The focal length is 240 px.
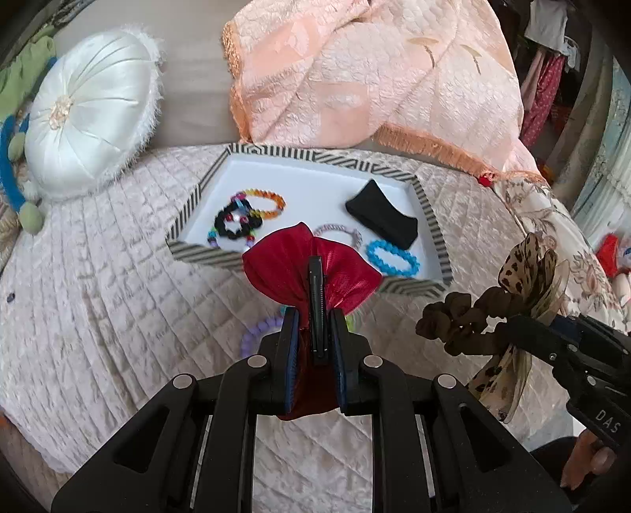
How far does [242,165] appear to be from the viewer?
0.388m

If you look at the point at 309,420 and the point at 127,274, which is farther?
the point at 127,274

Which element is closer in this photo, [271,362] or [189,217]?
[271,362]

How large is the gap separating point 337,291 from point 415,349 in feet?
0.518

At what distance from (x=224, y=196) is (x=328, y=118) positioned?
266mm

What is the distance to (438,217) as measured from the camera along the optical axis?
38.5 cm

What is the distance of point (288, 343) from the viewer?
0.300 ft

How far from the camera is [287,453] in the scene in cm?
15.5

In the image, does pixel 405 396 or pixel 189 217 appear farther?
pixel 189 217

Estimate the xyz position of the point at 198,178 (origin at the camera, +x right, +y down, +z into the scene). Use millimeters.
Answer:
(-193, -136, 365)

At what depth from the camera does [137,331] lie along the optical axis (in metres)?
0.198

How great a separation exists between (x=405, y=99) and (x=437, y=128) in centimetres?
11.0

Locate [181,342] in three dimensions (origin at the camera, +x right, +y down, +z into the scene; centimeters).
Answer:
(-12.7, 8.1, 20.2)

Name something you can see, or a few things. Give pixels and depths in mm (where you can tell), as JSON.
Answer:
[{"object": "red bow", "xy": [310, 272], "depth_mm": 122}, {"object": "bed", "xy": [98, 315]}, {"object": "striped tray", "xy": [430, 220], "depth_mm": 327}]

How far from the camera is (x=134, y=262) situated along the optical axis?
9.81 inches

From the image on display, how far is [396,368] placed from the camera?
0.074 metres

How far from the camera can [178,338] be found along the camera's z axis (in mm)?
204

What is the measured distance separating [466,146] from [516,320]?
56.4 cm
